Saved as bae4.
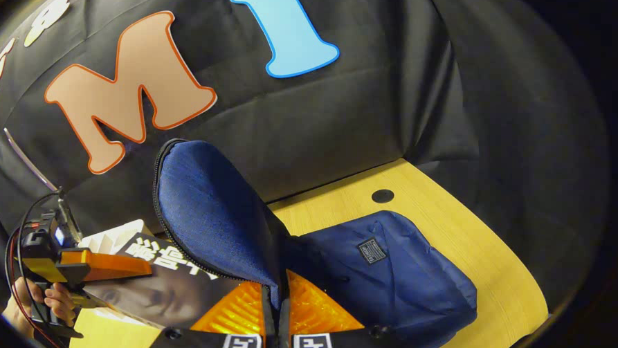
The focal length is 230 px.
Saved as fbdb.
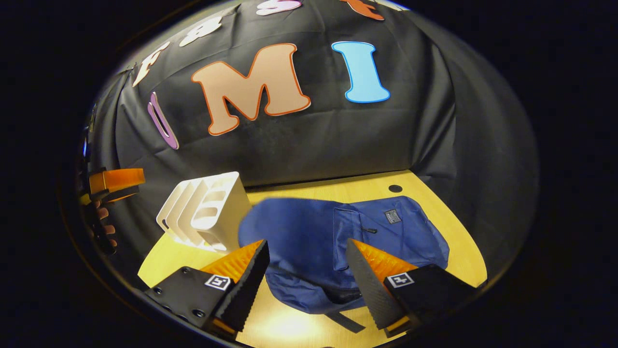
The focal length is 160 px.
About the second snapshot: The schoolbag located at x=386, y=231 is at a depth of 36 centimetres.
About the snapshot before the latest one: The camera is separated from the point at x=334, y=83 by 48 centimetres.
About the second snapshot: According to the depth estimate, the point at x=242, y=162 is 58 centimetres from the camera.
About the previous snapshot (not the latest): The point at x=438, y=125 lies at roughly 58 centimetres from the camera.
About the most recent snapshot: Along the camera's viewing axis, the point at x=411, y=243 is 31 centimetres out.
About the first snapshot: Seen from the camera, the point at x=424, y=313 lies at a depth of 24 centimetres.
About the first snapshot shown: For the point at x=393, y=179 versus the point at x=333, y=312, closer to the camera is the point at x=333, y=312.
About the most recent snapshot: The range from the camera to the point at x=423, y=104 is 40 centimetres.
